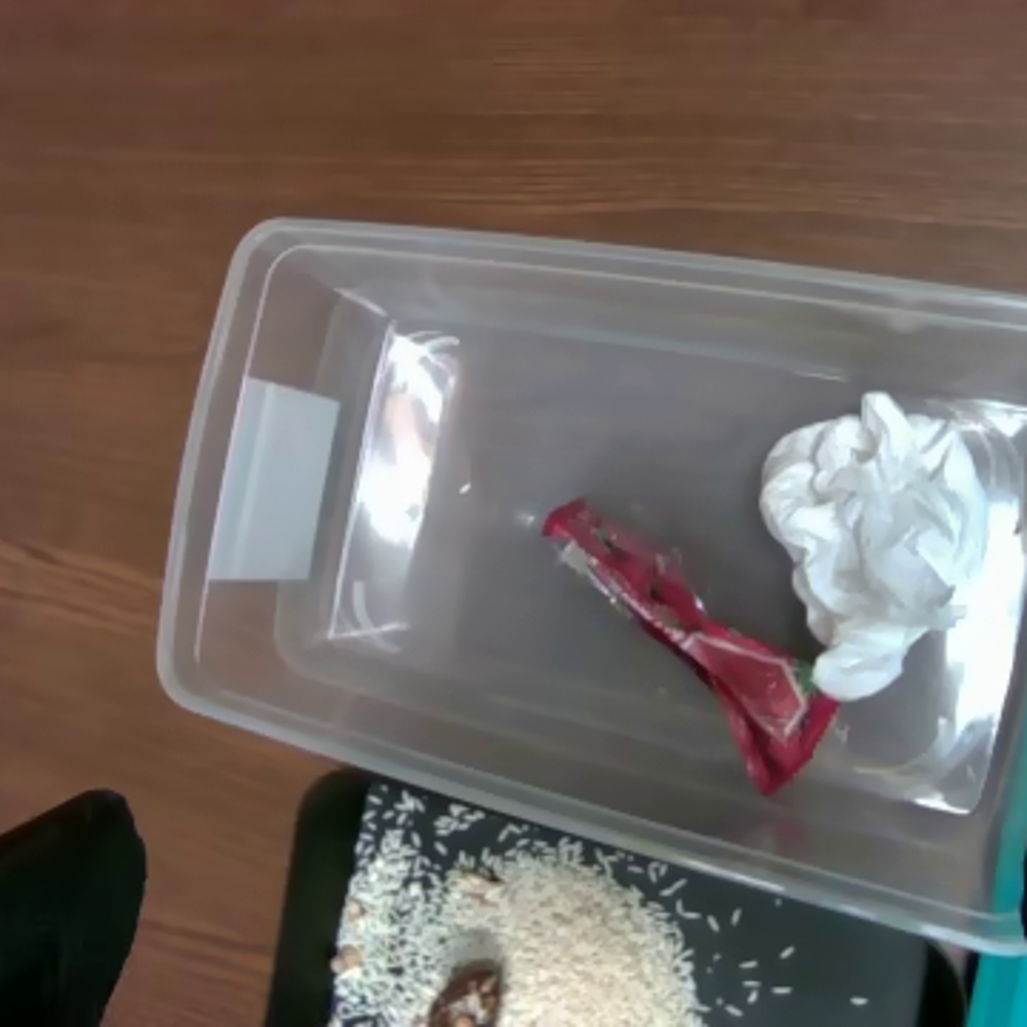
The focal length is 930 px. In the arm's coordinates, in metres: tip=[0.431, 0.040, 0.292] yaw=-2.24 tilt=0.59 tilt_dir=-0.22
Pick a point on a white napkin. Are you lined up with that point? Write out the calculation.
White napkin: at (874, 486)
Where the gripper would land: (779, 654)
Gap right in the image ≈ 0.033 m
Gap up in the image ≈ 0.061 m
Image right, in the arm's axes = (cos(yaw), sin(yaw)) = (cos(-2.24), sin(-2.24)) = (-0.620, -0.784)
Image up, in the arm's axes = (-sin(yaw), cos(yaw)) = (0.784, -0.620)
Move = gap right · image right + gap up · image up = 0.033 · (-0.620, -0.784) + 0.061 · (0.784, -0.620) = (0.027, -0.064) m
Goal = tip + move = (0.431, 0.040) + (0.027, -0.064) = (0.458, -0.024) m
Length of the move = √(0.027² + (-0.064)²) = 0.069 m
Lined up (within 0.02 m)? 0.069 ≥ 0.02, so no
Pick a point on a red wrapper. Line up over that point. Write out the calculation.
Red wrapper: at (777, 714)
Where the gripper would land: (779, 654)
Gap right in the image ≈ -0.002 m
Gap up in the image ≈ -0.023 m
Image right, in the arm's axes = (cos(yaw), sin(yaw)) = (cos(-2.24), sin(-2.24)) = (-0.620, -0.784)
Image up, in the arm's axes = (-sin(yaw), cos(yaw)) = (0.784, -0.620)
Move = gap right · image right + gap up · image up = -0.002 · (-0.620, -0.784) + (-0.023) · (0.784, -0.620) = (-0.017, 0.016) m
Goal = tip + move = (0.431, 0.040) + (-0.017, 0.016) = (0.414, 0.056) m
Length of the move = √((-0.017)² + 0.016²) = 0.023 m
Lined up before the move (within 0.02 m)? 0.023 ≥ 0.02, so no
